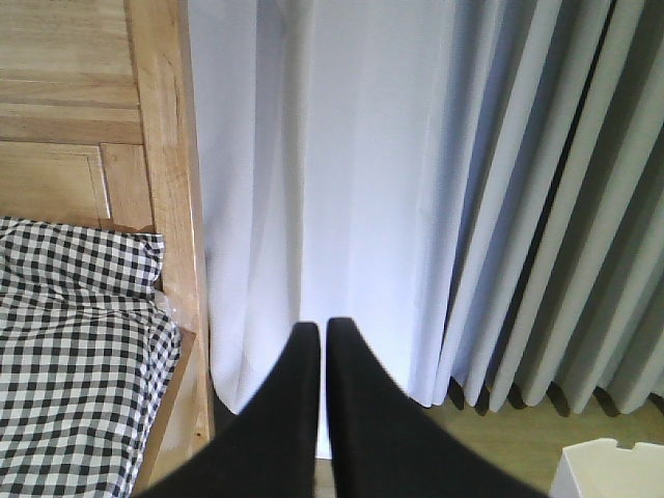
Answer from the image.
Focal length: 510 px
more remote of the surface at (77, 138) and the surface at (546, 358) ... the surface at (546, 358)
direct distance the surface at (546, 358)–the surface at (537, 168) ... 0.489 m
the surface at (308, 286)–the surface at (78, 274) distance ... 0.363 m
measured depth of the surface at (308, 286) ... 0.902 m
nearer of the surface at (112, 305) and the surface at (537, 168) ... the surface at (112, 305)
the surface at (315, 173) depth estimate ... 0.830 m
